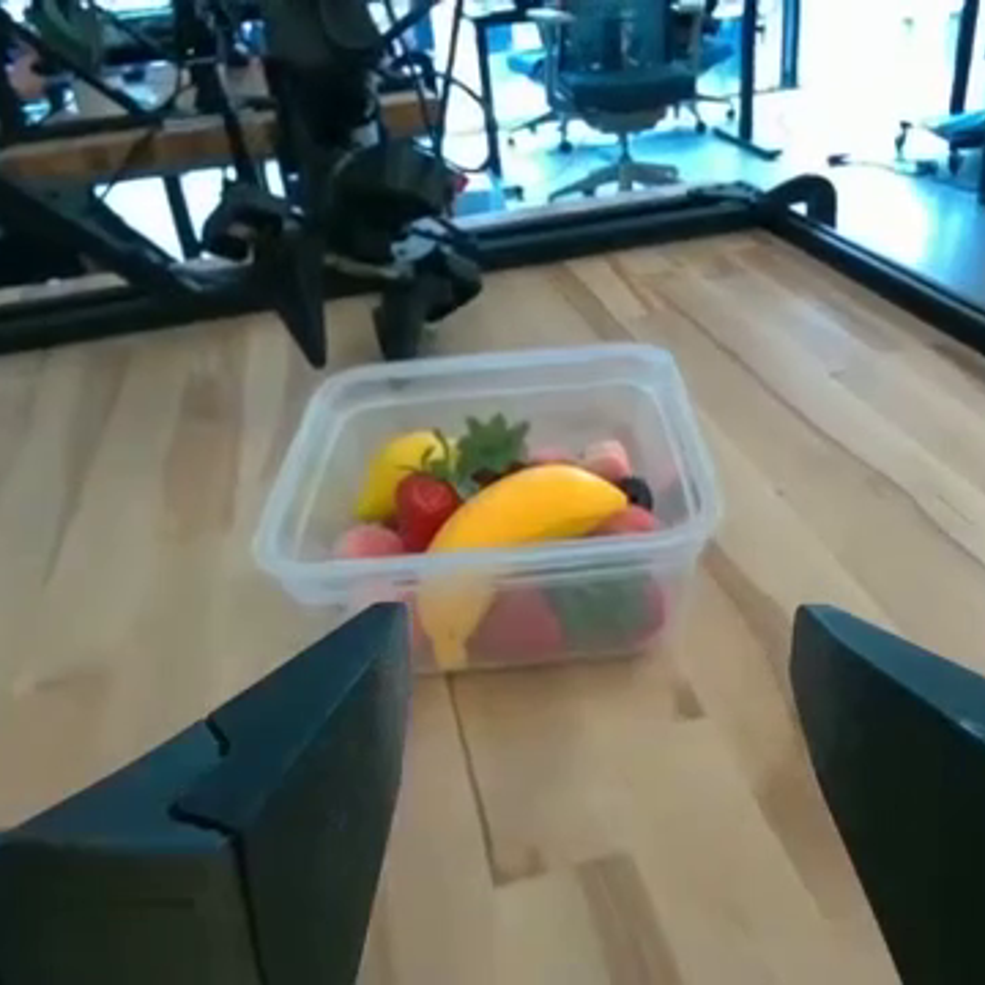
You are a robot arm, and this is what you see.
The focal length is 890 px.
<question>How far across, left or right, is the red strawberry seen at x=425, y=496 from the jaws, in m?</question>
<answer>0.060m to the left</answer>
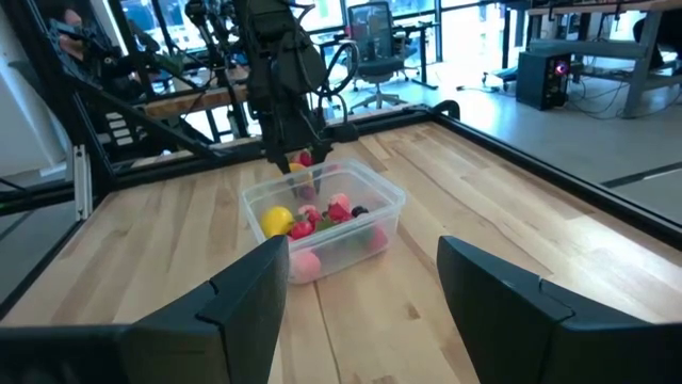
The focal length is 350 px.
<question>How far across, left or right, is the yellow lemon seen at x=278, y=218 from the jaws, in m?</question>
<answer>0.087m to the left</answer>
